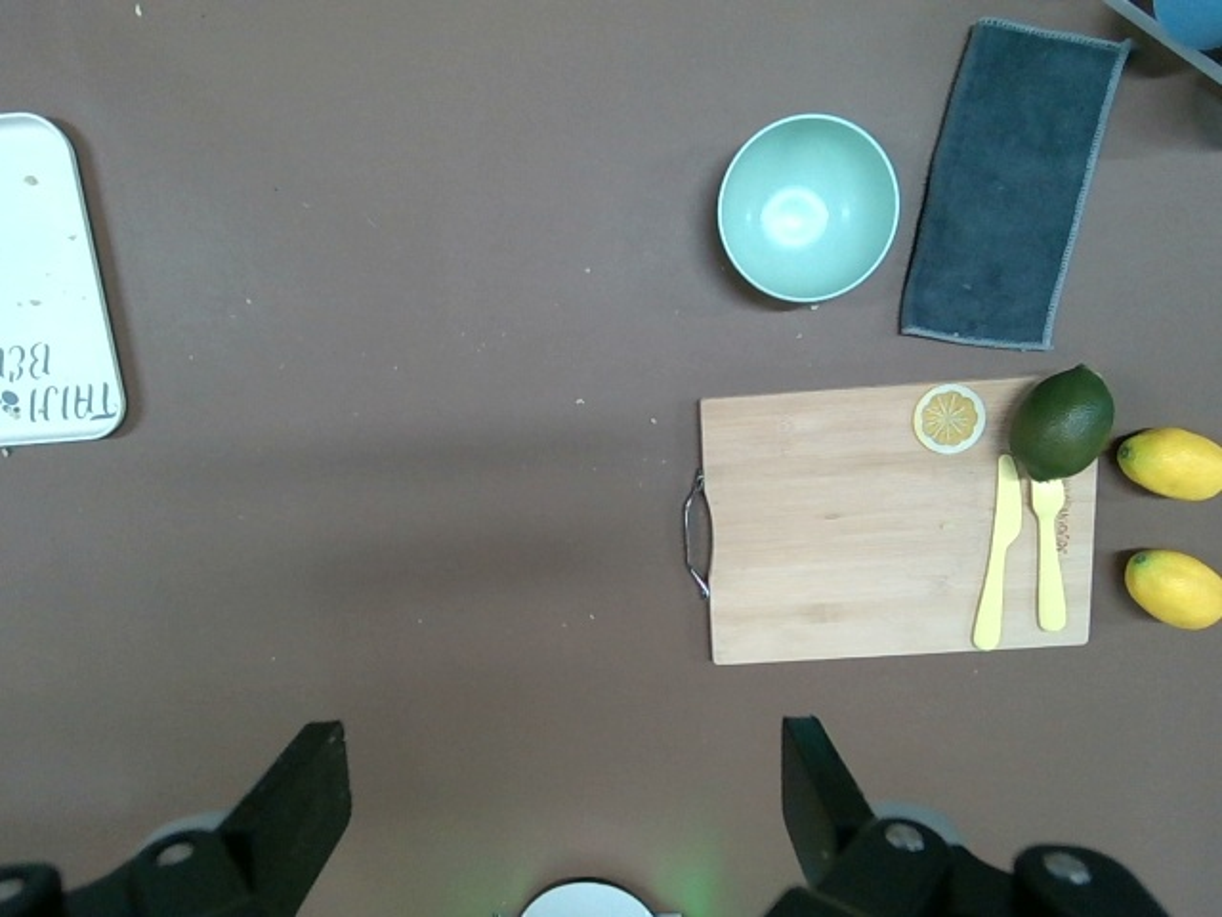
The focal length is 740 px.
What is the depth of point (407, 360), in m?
0.622
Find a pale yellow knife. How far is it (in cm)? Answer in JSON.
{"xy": [1007, 516], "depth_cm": 62.3}
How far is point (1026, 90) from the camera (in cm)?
56.7
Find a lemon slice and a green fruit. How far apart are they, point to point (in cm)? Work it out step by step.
Lemon slice: at (948, 419), depth ≈ 61.0 cm
Green fruit: at (1062, 419), depth ≈ 54.7 cm
Gap in the image plane ≈ 5.8 cm
Depth gap = 61.0 − 54.7 = 6.3 cm
Straight-line distance = √(gap in the image plane² + depth gap²) = √(5.8² + 6.3²) = 8.6 cm
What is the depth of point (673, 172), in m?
0.589
